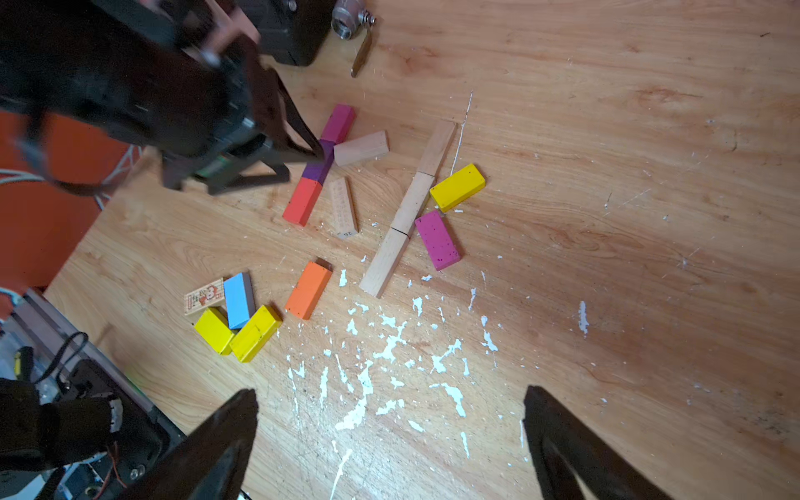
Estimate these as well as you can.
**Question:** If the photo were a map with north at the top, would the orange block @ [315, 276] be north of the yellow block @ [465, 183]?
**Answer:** No.

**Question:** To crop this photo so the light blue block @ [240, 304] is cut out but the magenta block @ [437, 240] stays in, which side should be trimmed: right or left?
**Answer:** Left.

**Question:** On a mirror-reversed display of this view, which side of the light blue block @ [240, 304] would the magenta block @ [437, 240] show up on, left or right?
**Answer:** Left.

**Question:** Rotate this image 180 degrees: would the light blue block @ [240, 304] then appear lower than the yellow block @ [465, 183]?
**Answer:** No.

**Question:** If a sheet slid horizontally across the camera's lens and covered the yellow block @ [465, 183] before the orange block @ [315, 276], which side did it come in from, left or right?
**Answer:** Right.

